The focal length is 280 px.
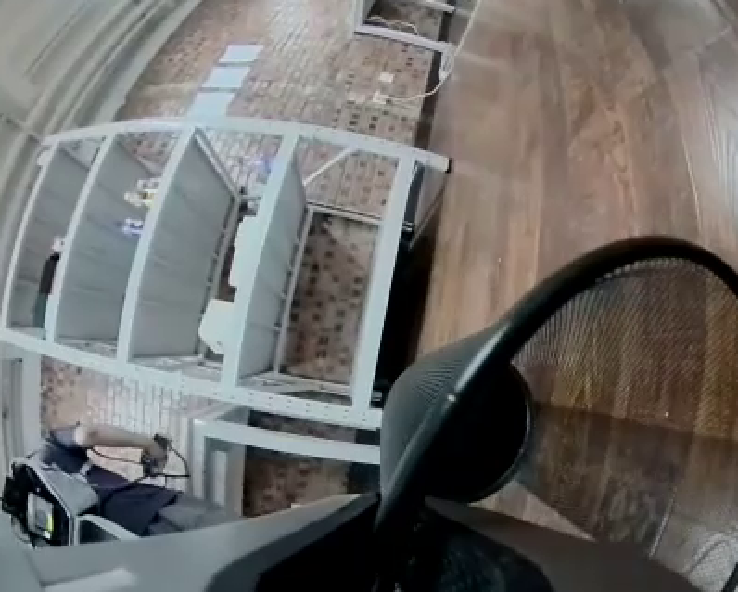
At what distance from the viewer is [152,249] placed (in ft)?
2.95

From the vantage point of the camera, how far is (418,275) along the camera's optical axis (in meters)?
1.09

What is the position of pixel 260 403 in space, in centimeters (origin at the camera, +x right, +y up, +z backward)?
(-33.7, -31.3, -78.5)

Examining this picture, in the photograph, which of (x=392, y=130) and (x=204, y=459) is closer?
(x=204, y=459)

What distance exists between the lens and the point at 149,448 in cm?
79.8

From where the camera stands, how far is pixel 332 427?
54.41 inches

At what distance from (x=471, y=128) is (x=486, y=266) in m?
0.55

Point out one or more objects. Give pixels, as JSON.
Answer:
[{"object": "wastebasket", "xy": [646, 385]}]

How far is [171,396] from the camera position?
1.33 metres

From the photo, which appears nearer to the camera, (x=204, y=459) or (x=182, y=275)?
(x=204, y=459)

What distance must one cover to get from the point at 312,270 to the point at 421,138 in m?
1.02

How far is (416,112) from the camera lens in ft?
5.41

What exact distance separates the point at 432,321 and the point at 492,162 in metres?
0.43

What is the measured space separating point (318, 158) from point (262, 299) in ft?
3.32

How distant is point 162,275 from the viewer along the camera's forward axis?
985 mm

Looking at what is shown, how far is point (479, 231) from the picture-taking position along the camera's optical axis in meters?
0.59

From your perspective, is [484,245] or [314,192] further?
[314,192]

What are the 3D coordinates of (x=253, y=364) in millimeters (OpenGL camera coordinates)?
(-442, -244, -1007)
